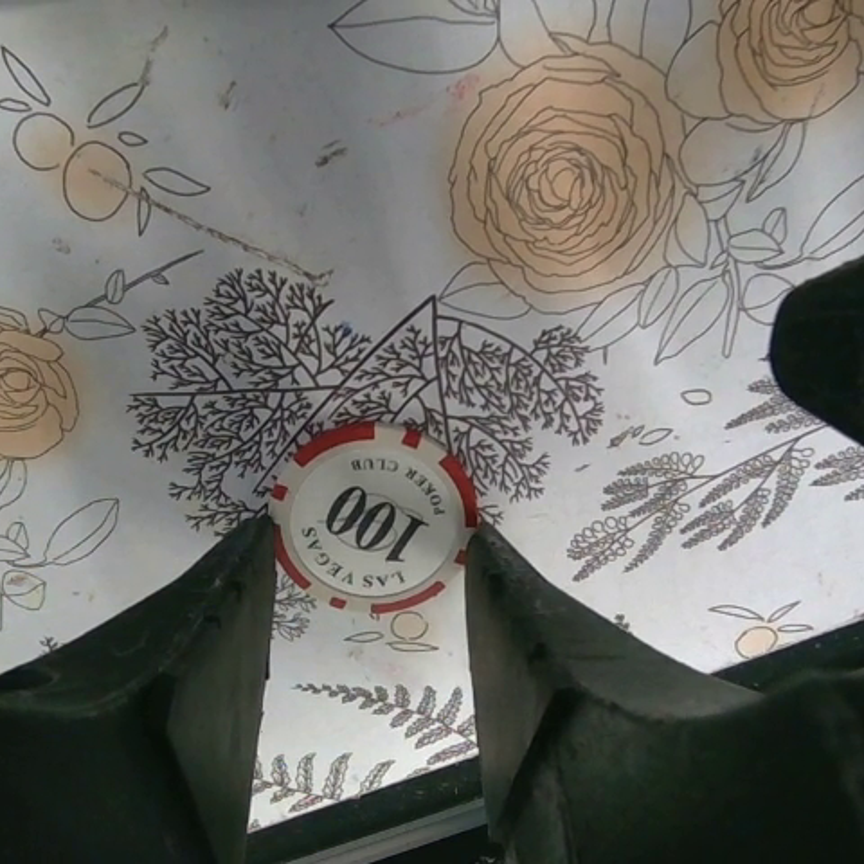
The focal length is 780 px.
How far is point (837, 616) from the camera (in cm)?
16.0
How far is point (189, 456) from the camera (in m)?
0.15
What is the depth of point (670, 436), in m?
0.14
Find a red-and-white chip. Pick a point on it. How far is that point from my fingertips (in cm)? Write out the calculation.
Where the fingertips would meet: pixel (366, 538), depth: about 14.9 cm
Red-and-white chip: pixel (371, 503), depth: about 14.8 cm
Ahead = object depth - fingertip depth = 14.8 - 14.9 = -0.1 cm
Right of the fingertips: about 0.1 cm
Down from the fingertips: about -0.7 cm
Straight-line distance = sqrt(ahead^2 + right^2 + down^2) = sqrt((-0.1)^2 + 0.1^2 + (-0.7)^2) = 0.7 cm
